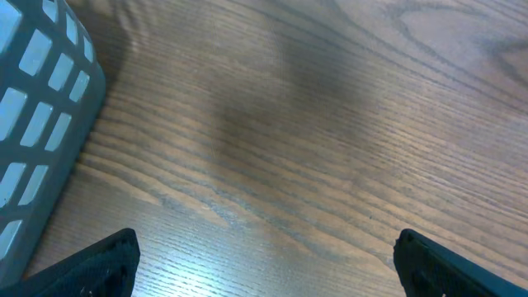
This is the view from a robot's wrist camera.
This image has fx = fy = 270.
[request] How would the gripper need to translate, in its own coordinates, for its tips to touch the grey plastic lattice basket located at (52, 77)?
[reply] left by 0.124 m / up by 0.042 m / forward by 0.087 m
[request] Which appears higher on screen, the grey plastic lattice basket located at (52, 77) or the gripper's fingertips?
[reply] the grey plastic lattice basket located at (52, 77)
